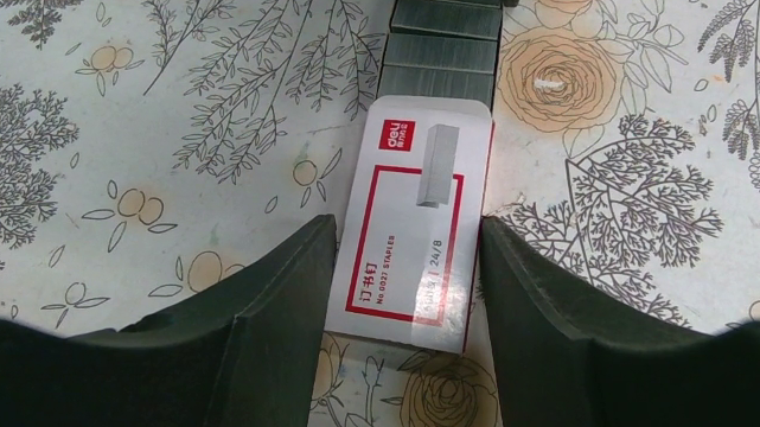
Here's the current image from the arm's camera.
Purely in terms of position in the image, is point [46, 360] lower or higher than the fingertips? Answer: Lower.
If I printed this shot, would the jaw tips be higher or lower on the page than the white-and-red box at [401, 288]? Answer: Higher.
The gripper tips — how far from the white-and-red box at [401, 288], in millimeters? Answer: About 20 millimeters.
